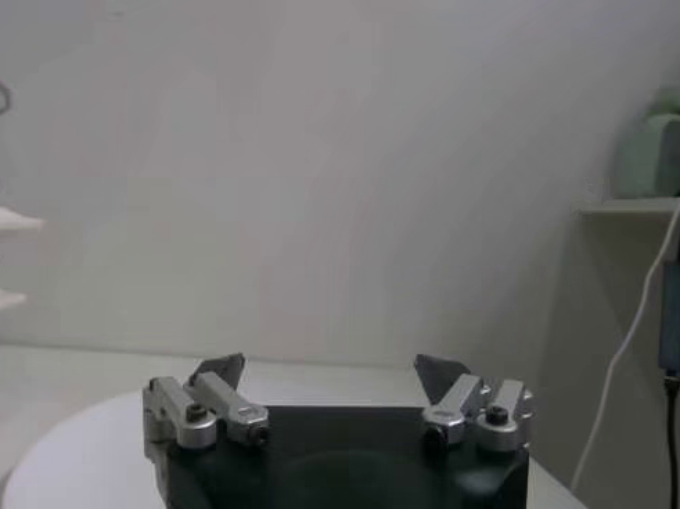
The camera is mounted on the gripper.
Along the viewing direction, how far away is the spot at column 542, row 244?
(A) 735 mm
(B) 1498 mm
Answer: (A) 735 mm
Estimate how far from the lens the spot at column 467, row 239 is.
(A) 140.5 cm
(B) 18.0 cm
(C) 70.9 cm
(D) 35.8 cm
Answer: (C) 70.9 cm
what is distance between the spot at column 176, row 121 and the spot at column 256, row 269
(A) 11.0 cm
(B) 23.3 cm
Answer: (B) 23.3 cm
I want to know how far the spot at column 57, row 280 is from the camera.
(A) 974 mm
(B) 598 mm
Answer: (B) 598 mm
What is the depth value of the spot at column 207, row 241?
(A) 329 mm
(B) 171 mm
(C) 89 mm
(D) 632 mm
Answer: (D) 632 mm
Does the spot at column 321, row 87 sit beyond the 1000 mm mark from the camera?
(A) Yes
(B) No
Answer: (B) No
